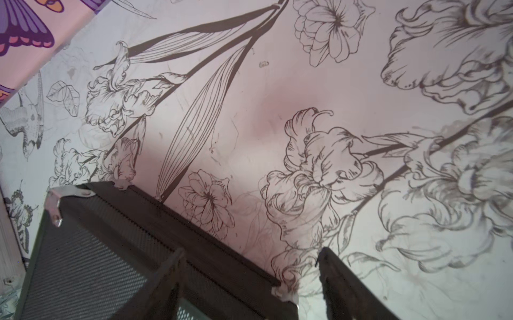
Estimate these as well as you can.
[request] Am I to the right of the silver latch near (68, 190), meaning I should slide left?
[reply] Yes
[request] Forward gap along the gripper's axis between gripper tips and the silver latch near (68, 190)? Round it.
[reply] That'd be 0.05 m.
